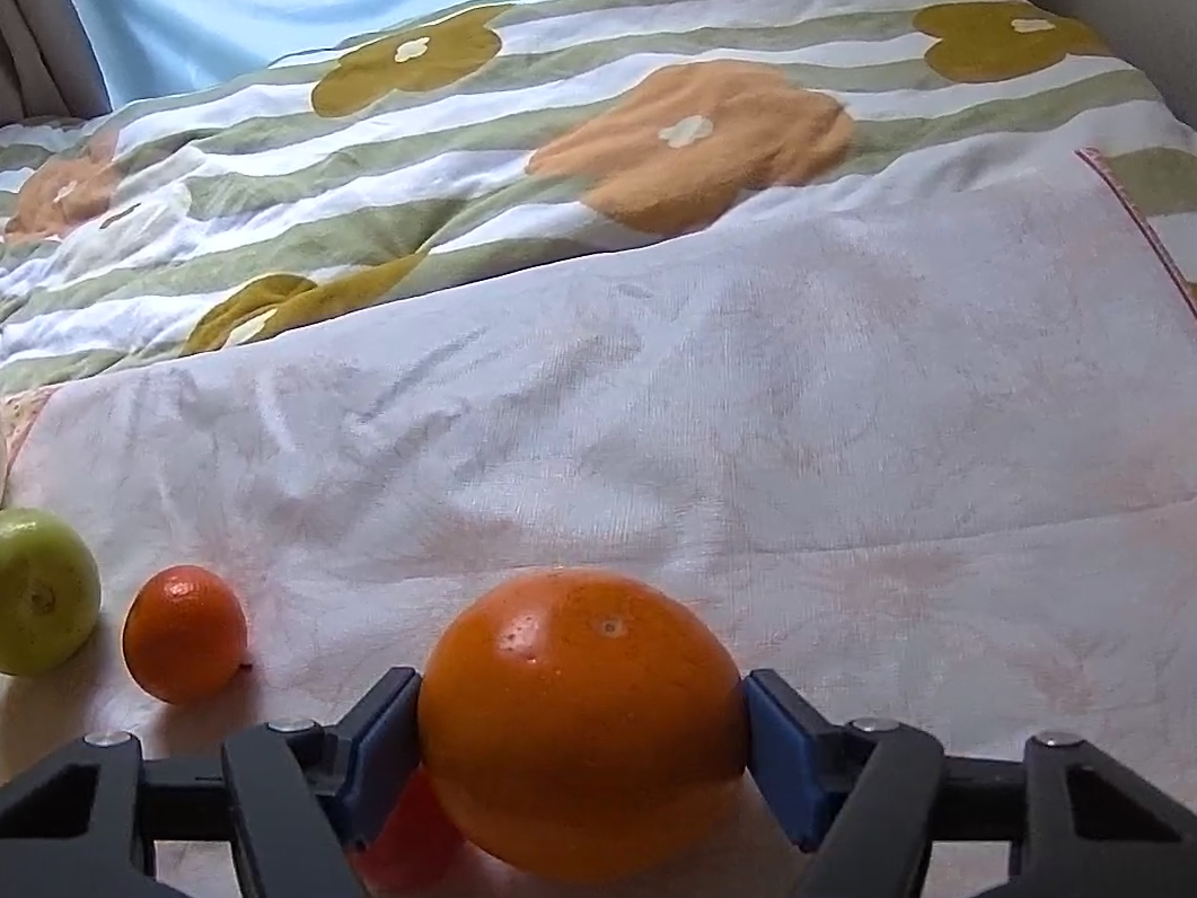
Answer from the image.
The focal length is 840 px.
If the image were rotated 90 degrees clockwise, would the green apple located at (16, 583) be above or below the large round orange located at (580, 706)? -> above
Going left to right through the image, is the large round orange located at (580, 706) the first of the large round orange located at (580, 706) and the green apple you would count? -> no
Under the convention that brightness falls off with distance from the lens in a depth image, which object shows up more brightly, the large round orange located at (580, 706) or the green apple? -> the large round orange
Moving at the same steady speed straight from the camera, which could the gripper reach last, the large round orange located at (580, 706) or the green apple? -> the green apple
